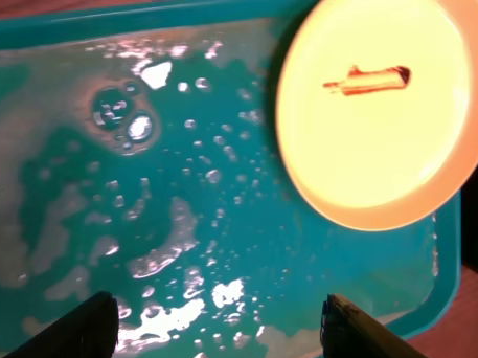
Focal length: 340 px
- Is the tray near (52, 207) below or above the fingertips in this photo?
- above
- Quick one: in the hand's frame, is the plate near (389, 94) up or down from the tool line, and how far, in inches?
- 0.9 inches up
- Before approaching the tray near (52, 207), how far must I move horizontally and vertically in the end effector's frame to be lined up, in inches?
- 4.1 inches to the left, 1.2 inches down
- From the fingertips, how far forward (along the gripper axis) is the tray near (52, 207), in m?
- 0.113 metres
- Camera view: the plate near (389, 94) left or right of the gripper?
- right
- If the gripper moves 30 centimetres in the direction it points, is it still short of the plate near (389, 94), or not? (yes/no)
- no
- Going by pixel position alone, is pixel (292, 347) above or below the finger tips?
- below
